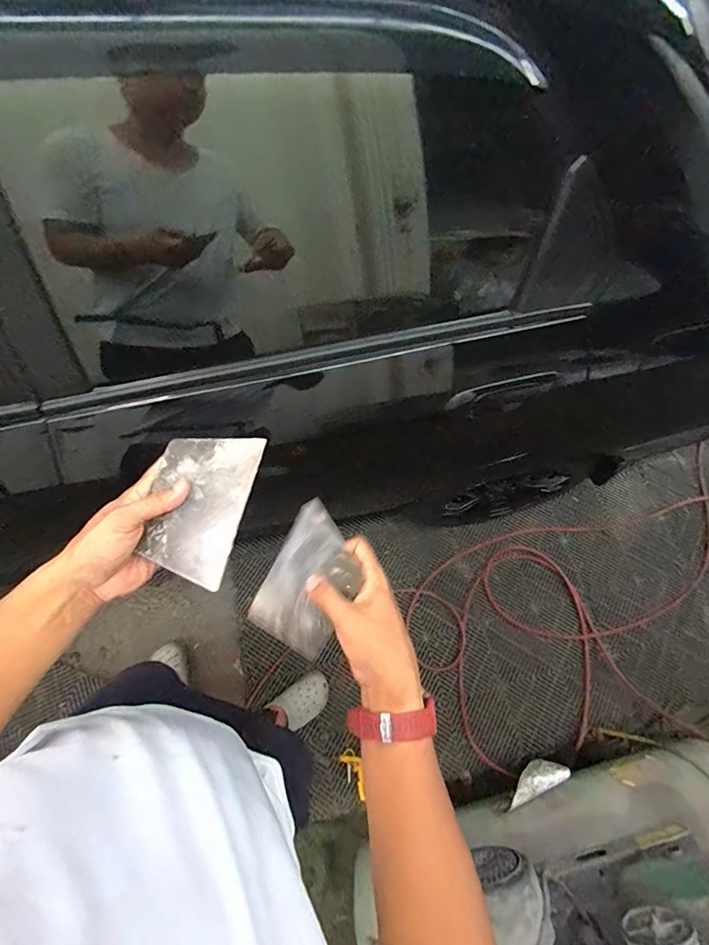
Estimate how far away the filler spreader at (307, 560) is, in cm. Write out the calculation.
Edge pixels: (328, 512), (257, 627)
Physical span ≈ 14.1 cm
Span in pixels = sqrt((328 - 257)^2 + (627 - 512)^2) = 135 px
Focal length ≈ 440 px
Depth = focal length * physical span / span in pixels = 440 * 14.1 / 135 = 46.0 cm
